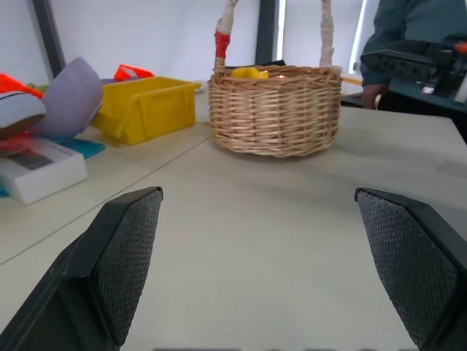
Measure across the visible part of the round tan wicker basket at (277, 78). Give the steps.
Real span ≈ 17.7 cm
Endpoints: (209, 78), (341, 78)
Span in pixels = 341 - 209 = 132 px
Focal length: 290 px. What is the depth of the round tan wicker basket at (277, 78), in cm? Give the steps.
Distance from the camera = focal length * real span / span in pixels = 290 * 17.7 / 132 = 38.9 cm
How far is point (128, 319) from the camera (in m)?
0.074
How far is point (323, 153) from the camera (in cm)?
42.4
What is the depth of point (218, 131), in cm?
41.2
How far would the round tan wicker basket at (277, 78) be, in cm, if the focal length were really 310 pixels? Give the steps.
Distance from the camera = focal length * real span / span in pixels = 310 * 17.7 / 132 = 41.6 cm
